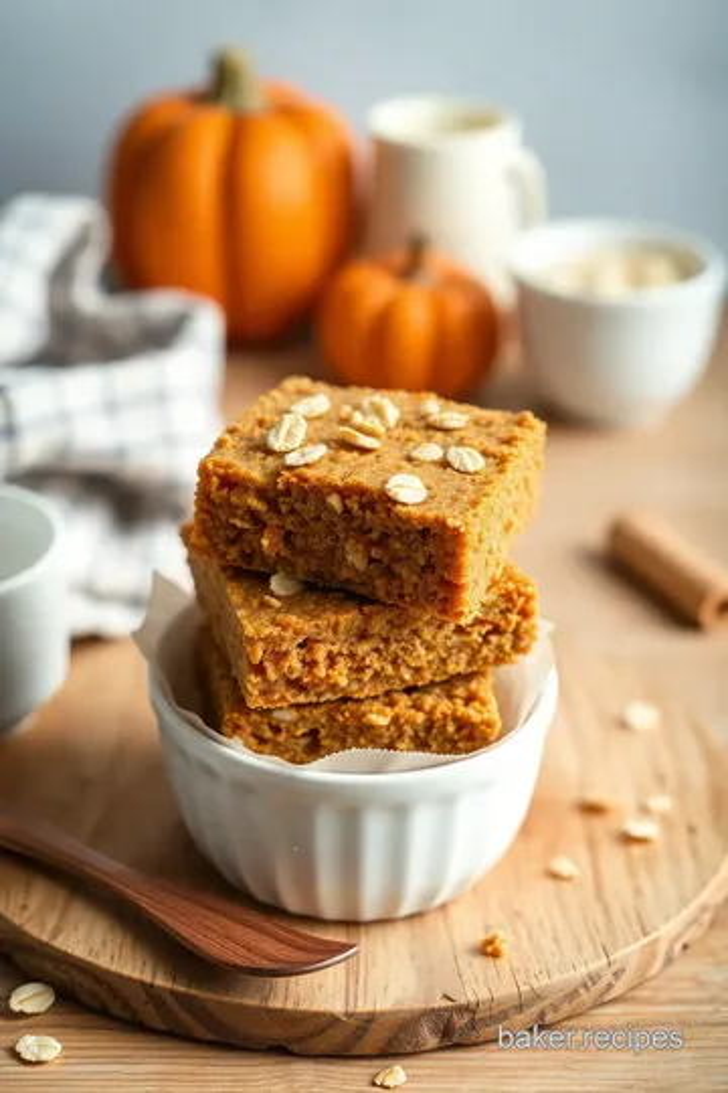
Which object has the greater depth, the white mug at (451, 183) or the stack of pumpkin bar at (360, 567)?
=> My answer is the white mug.
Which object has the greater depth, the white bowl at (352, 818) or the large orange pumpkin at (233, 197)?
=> My answer is the large orange pumpkin.
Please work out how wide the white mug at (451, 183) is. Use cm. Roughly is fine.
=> Just about 8 cm.
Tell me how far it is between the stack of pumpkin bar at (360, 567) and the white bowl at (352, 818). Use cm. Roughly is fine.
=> It comes to 7 cm.
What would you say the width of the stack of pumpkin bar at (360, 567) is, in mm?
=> Roughly 96 mm.
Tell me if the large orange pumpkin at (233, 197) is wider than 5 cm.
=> yep
